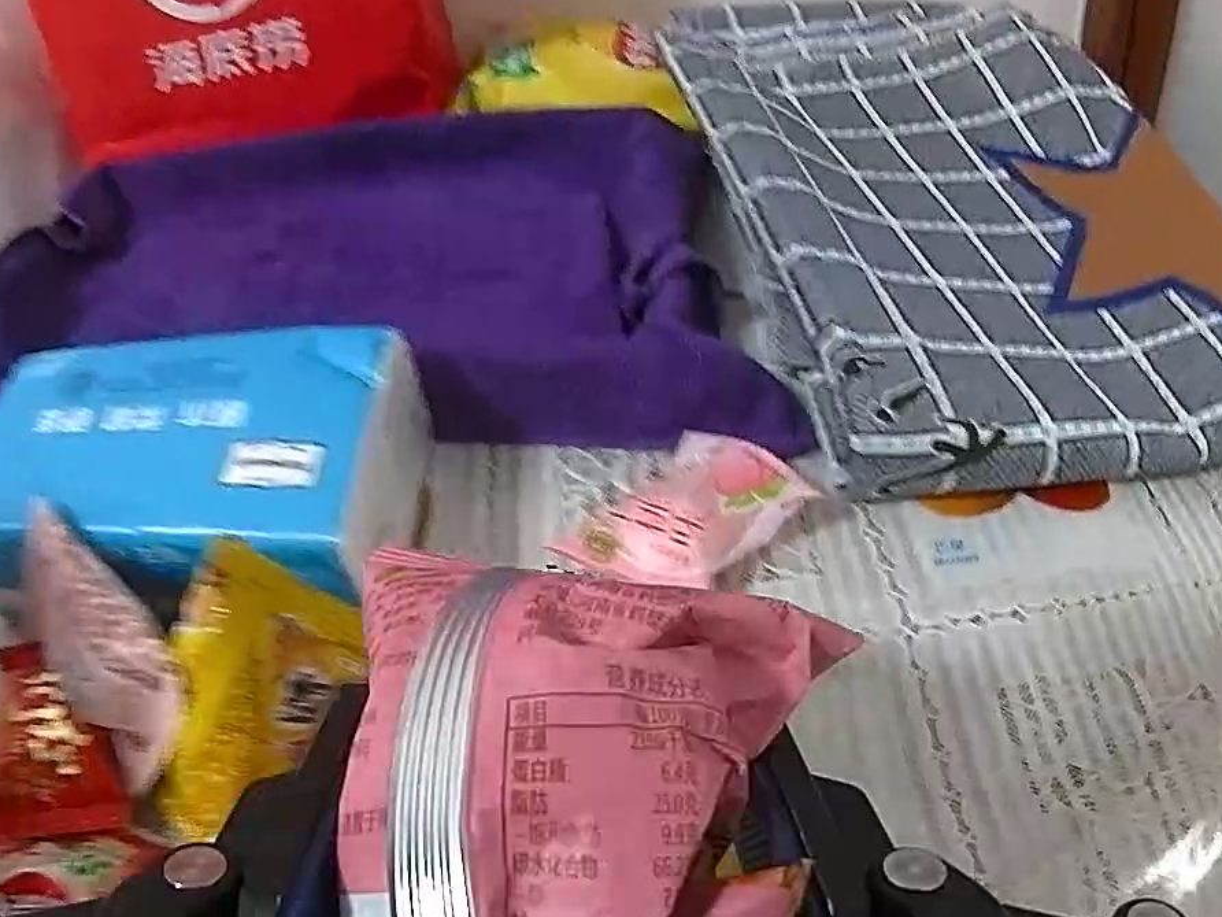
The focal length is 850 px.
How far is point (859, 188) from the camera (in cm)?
34.1
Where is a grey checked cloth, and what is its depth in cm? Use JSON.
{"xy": [906, 267], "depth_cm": 30.2}
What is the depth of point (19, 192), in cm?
42.4
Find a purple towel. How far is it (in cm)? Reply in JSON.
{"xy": [525, 243], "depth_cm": 37.7}
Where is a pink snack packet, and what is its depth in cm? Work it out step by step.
Pixel: (724, 503)
Opposite edges: (652, 480), (722, 567)
Size in the image = sqrt((722 - 652)^2 + (567 - 480)^2) = 112 px
Actual size: about 3.2 cm
Depth = focal length * actual size / size in the image = 850 * 3.2 / 112 = 24.3 cm
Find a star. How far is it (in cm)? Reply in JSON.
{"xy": [1150, 230], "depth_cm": 30.9}
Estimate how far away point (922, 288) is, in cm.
29.0
